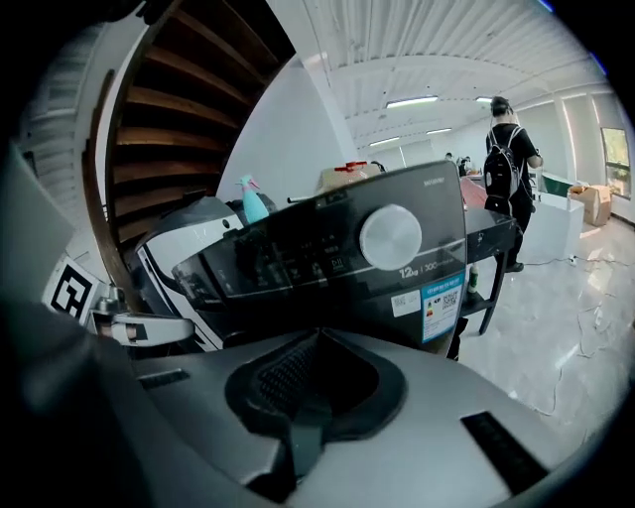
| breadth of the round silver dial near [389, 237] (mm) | 64 |
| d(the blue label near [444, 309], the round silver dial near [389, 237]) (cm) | 15.1 |
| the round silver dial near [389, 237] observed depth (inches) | 5.5 |
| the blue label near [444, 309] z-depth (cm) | 17.4 |
